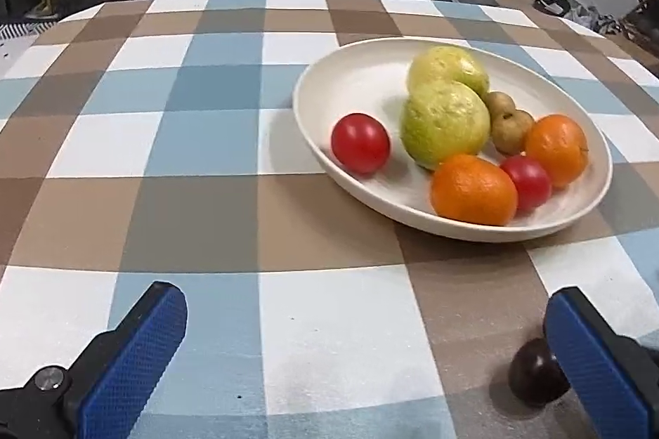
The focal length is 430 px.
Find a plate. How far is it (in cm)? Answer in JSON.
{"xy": [363, 74], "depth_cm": 34.8}
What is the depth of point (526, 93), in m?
0.349
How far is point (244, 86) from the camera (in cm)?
34.1
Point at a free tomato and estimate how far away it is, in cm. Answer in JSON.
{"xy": [360, 141], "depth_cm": 25.0}
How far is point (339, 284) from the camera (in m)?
0.208
